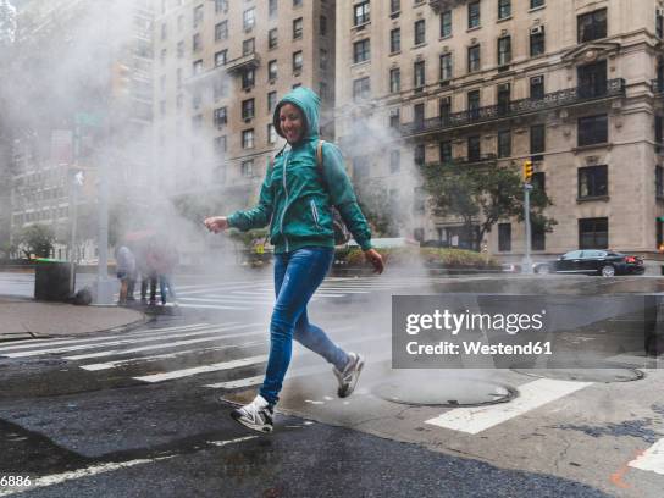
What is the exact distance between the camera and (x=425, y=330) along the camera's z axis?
16.4ft

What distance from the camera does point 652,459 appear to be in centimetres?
294

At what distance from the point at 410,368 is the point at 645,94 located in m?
26.6

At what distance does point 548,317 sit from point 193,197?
25.1 feet

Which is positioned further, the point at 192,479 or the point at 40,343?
the point at 40,343

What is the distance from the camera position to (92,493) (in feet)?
8.04

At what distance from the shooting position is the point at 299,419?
12.0ft

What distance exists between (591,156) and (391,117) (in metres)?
24.3

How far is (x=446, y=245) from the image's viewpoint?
1071 inches

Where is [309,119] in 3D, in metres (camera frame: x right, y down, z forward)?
(-0.14, -0.82, 3.81)

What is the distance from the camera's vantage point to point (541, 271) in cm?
3277

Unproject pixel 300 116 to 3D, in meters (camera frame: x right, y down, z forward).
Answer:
(-0.20, -0.84, 3.82)

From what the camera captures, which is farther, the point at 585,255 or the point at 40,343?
the point at 585,255

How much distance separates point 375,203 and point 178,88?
728cm

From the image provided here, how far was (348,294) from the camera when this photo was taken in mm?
15303

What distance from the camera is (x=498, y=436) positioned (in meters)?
3.31

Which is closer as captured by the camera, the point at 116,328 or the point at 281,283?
the point at 281,283

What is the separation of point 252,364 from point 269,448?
270 cm

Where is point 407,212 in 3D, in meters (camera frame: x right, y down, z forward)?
(2.43, -1.17, 19.58)

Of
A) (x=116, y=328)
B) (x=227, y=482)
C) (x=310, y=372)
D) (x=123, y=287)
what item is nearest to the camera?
(x=227, y=482)

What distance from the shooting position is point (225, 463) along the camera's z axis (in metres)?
2.84

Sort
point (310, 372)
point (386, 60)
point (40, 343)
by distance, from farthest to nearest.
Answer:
1. point (386, 60)
2. point (40, 343)
3. point (310, 372)

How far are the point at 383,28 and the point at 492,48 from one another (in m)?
11.4
